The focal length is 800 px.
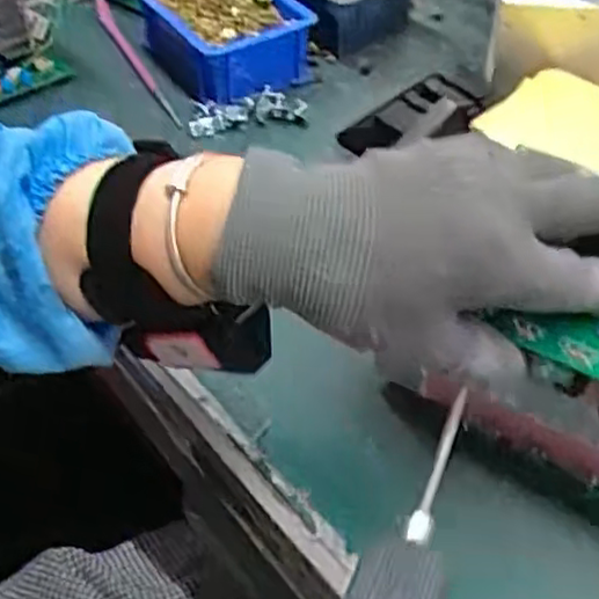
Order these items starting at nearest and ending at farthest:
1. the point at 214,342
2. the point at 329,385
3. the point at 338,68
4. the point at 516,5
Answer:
the point at 214,342 < the point at 329,385 < the point at 516,5 < the point at 338,68

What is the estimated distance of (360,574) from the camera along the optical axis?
26.4 centimetres

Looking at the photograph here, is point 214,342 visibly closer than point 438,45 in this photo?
Yes

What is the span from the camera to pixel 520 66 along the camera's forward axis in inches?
24.32

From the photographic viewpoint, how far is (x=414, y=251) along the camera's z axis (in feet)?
0.98

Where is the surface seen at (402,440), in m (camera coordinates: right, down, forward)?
(0.054, 0.074, 0.420)

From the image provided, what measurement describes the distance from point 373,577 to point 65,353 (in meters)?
0.16

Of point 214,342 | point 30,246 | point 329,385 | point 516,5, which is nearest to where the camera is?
point 30,246

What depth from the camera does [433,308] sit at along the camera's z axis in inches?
11.81

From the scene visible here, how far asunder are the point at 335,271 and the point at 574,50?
39.2cm

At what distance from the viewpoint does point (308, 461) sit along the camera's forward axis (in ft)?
1.39

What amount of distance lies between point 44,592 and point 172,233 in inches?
11.28

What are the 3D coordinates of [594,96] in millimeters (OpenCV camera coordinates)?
(207, -142, 556)

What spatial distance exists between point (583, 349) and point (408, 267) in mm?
87

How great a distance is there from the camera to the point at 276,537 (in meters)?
0.38

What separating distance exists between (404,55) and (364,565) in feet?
1.60

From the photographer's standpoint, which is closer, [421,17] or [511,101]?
[511,101]

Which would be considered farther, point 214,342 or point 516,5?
point 516,5

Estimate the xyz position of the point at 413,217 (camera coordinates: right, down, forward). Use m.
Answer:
(0.043, -0.031, 0.302)

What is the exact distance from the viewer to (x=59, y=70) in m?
0.62

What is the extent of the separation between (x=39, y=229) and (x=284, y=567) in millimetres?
190

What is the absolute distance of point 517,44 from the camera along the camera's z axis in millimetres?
596

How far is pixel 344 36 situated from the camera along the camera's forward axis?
0.63 m
